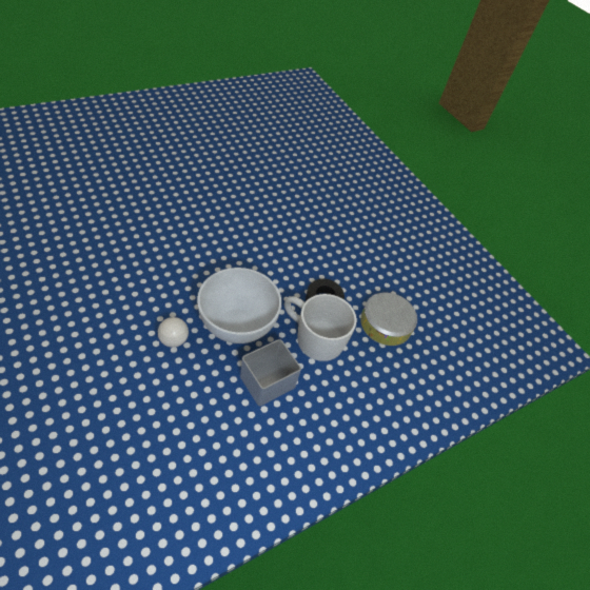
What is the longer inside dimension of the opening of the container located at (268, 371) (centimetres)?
6 cm
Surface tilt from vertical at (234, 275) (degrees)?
8 degrees
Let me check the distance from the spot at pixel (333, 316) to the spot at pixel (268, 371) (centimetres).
14 cm
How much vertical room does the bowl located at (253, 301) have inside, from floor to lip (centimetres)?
6 cm
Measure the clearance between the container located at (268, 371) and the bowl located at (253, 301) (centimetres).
2 cm
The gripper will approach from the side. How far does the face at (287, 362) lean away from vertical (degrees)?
1 degree
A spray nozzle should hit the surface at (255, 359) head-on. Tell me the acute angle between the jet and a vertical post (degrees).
90 degrees
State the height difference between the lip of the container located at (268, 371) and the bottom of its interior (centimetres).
5 cm
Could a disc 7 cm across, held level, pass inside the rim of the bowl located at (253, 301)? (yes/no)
yes
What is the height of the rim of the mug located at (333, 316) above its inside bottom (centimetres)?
6 cm
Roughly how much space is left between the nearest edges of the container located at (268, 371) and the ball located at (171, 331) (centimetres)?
9 cm
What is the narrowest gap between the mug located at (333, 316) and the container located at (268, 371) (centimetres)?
4 cm
